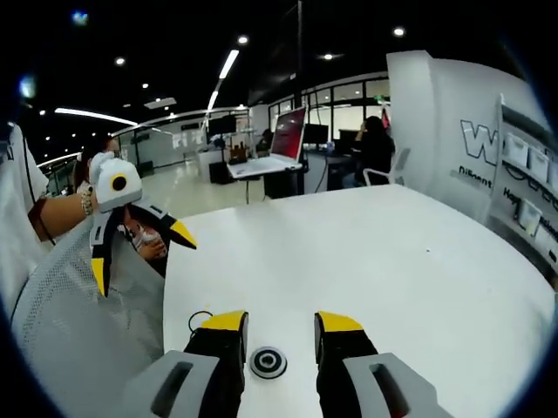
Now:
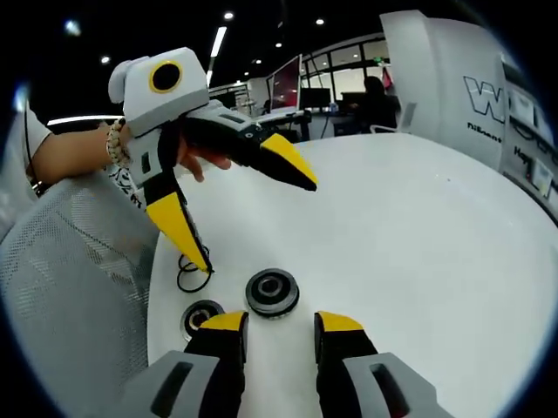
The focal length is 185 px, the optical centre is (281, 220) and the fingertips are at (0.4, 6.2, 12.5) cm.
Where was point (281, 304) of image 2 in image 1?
[275, 372]
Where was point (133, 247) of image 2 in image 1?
[142, 293]
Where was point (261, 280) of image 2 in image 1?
[262, 355]
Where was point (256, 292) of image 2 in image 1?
[258, 363]
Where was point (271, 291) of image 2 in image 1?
[268, 364]
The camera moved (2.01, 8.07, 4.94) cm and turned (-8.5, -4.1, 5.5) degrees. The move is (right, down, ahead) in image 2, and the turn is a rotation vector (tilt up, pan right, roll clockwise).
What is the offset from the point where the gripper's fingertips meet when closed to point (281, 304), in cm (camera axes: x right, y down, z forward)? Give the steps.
Match in image 1: (275, 372)
Lens distortion: too large to triangulate
Estimated depth ~ 12.5 cm
Right of the camera ~ 0.0 cm
Down from the camera ~ 6.1 cm
From the fingertips = (right, down, depth) - fingertips = (0.0, 6.1, 12.5) - (0.4, 6.2, 12.5) = (-0.4, -0.1, 0.0) cm
If I closed now, would that point be between the fingertips? yes
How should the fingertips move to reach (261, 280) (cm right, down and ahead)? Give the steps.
Match in image 1: (262, 355)
Lens distortion: too large to triangulate
Estimated depth ~ 14.3 cm
Right of the camera ~ -1.6 cm
Down from the camera ~ 4.8 cm
From the fingertips = (right, down, depth) - fingertips = (-1.6, 4.8, 14.3) - (0.4, 6.2, 12.5) = (-2.0, -1.4, 1.8) cm
If I closed now, would that point be between the fingertips? no
